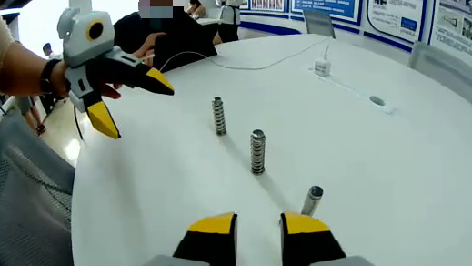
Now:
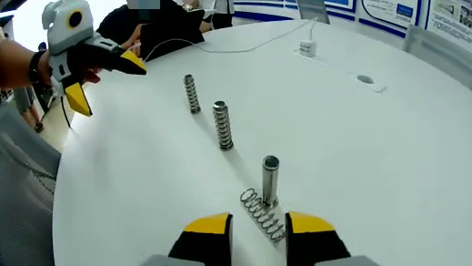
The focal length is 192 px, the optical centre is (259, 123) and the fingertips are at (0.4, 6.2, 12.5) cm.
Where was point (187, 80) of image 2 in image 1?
[216, 103]
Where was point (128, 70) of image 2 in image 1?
[154, 89]
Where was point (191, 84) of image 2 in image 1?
[220, 107]
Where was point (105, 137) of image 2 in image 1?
[123, 152]
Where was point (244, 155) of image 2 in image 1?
[276, 180]
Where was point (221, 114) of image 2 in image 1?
[258, 142]
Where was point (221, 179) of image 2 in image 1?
[252, 200]
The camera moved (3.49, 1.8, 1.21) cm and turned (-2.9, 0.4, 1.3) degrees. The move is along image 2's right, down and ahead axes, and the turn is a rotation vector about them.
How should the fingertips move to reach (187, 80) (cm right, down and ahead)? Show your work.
Match in image 1: (216, 103)
Lens distortion: too large to triangulate
Depth ~ 23.8 cm
Right of the camera ~ -9.6 cm
Down from the camera ~ -5.7 cm
From the fingertips = (right, down, depth) - fingertips = (-9.6, -5.7, 23.8) - (0.4, 6.2, 12.5) = (-10.0, -11.9, 11.3) cm
Between the fingers? no
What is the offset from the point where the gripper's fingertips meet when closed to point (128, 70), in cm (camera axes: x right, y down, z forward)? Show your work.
Match in image 1: (154, 89)
Lens distortion: too large to triangulate
Depth ~ 20.5 cm
Right of the camera ~ -17.5 cm
Down from the camera ~ -7.0 cm
From the fingertips = (right, down, depth) - fingertips = (-17.5, -7.0, 20.5) - (0.4, 6.2, 12.5) = (-17.9, -13.2, 8.0) cm
Between the fingers? no
